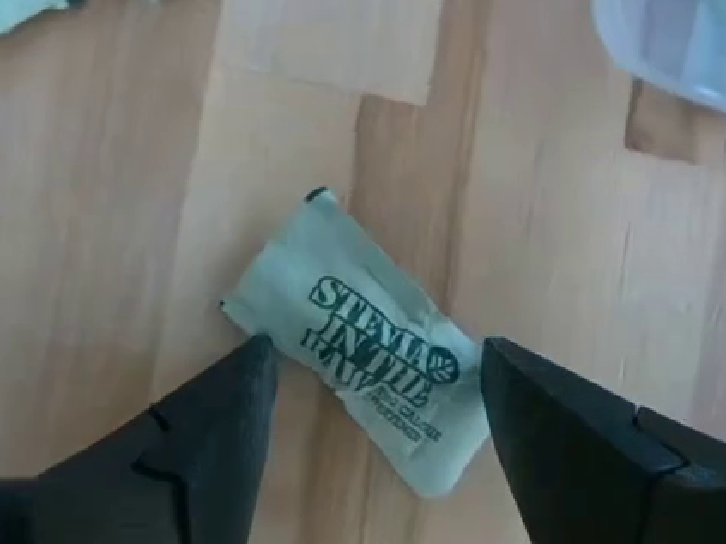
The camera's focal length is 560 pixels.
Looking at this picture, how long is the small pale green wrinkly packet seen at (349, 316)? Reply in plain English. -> Around 5.8 centimeters, longest side.
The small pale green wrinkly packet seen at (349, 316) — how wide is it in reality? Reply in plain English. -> About 2.5 centimeters.
